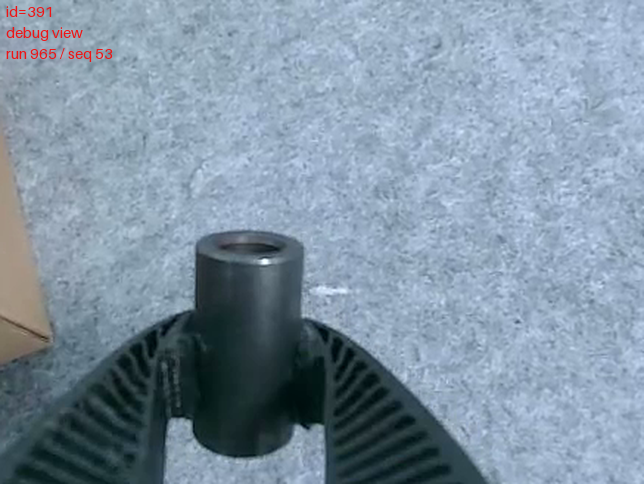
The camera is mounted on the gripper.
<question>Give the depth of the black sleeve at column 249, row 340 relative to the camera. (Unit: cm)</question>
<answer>The depth of the black sleeve at column 249, row 340 is 11 cm.</answer>
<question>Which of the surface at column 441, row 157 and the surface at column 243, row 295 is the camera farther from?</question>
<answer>As for the surface at column 441, row 157 and the surface at column 243, row 295, the farther away is the surface at column 441, row 157.</answer>
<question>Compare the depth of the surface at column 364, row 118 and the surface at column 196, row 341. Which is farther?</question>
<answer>Comparing the surface at column 196, row 341 and the surface at column 364, row 118, the more distant object is the surface at column 364, row 118.</answer>
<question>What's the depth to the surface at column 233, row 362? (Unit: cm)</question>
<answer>Looking through the camera, the surface at column 233, row 362 is about 11 cm away.</answer>
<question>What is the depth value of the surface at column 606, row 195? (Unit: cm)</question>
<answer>Seen from the camera, the surface at column 606, row 195 lies at a depth of 24 cm.</answer>
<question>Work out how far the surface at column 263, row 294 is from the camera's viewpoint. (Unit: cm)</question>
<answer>As far as I can tell, the surface at column 263, row 294 is 11 cm from the camera.</answer>
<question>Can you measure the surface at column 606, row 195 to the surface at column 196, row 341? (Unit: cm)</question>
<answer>The Euclidean distance from the surface at column 606, row 195 to the surface at column 196, row 341 measures 18 cm.</answer>
